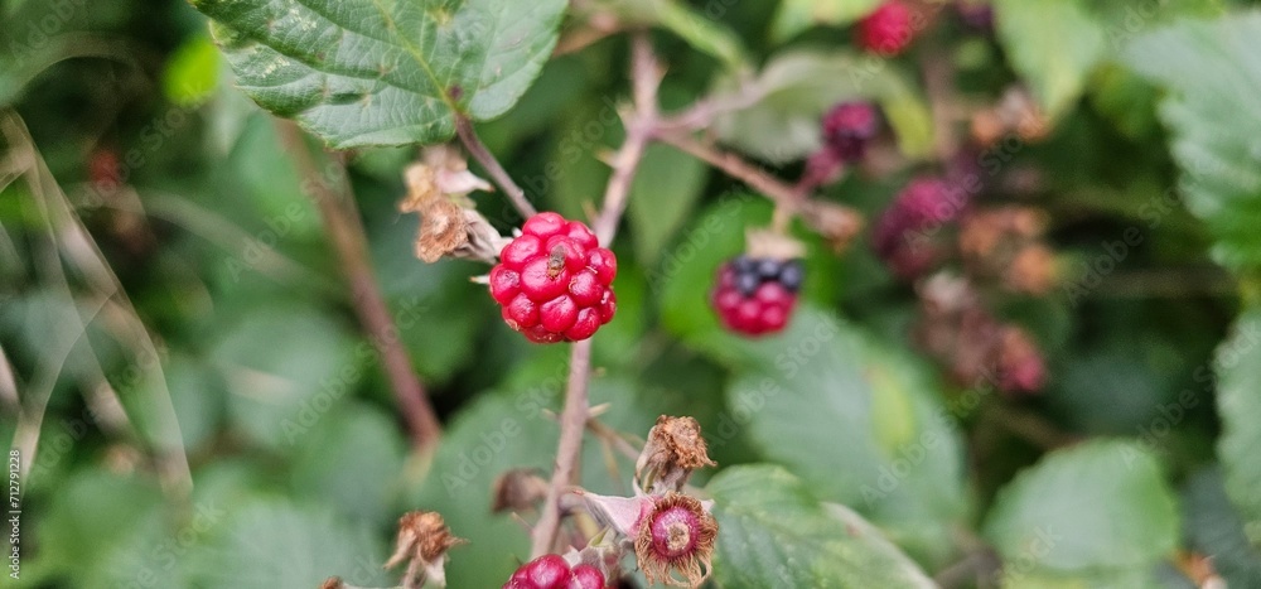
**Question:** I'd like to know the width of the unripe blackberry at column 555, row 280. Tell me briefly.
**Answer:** Probably around 1.3 centimeters.

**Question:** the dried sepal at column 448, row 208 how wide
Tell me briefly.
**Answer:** The dried sepal at column 448, row 208: about 0.8 centimeters.

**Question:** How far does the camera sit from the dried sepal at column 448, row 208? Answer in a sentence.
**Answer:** I'd estimate 9.3 centimeters.

